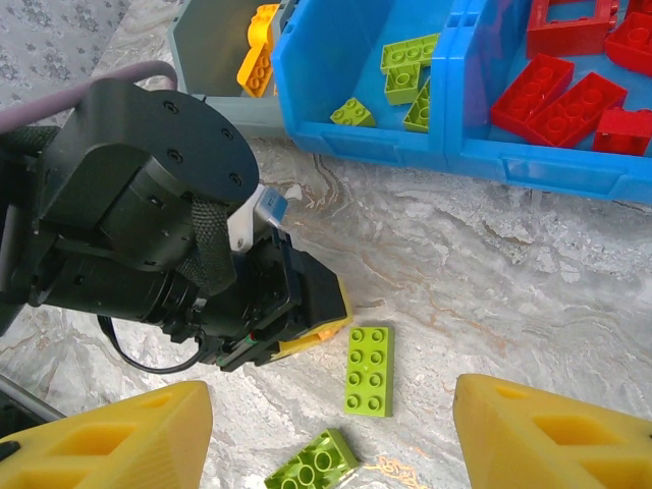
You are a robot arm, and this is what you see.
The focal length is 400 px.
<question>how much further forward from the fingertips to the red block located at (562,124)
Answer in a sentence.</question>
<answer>The axial distance from the jaws to the red block located at (562,124) is 241 millimeters.</answer>
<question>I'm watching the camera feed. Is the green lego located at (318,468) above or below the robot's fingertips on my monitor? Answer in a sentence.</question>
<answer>In the image, the green lego located at (318,468) is below the robot's fingertips.</answer>
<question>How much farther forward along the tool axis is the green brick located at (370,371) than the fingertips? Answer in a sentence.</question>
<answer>Only counting the approach direction, the green brick located at (370,371) is forward of the fingertip plane by 157 millimeters.</answer>
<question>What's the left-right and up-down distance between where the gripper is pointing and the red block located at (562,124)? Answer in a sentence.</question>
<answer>Before approaching the red block located at (562,124), the arm must first move 179 millimeters right and 27 millimeters up.</answer>
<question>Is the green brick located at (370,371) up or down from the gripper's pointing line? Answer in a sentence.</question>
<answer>For pointing at the green brick located at (370,371), the required vertical shift in the gripper's frame is down.</answer>
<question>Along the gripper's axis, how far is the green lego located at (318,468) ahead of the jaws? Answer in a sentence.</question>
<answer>The gripper's remaining advance to be level with the green lego located at (318,468) is 116 millimeters.</answer>
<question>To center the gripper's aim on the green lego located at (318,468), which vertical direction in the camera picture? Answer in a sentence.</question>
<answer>Going by the hand-eye camera, the hand must shift toward the green lego located at (318,468) down.</answer>
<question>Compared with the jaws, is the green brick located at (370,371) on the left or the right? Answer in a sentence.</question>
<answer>Relative to the end effector, the green brick located at (370,371) falls on the right.</answer>
